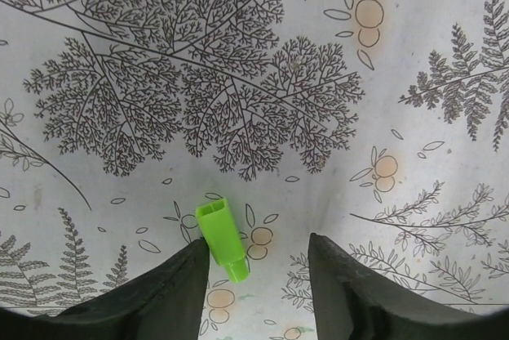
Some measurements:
the bright green cap z distance from camera	139mm.
the bright green cap aperture needed	13mm.
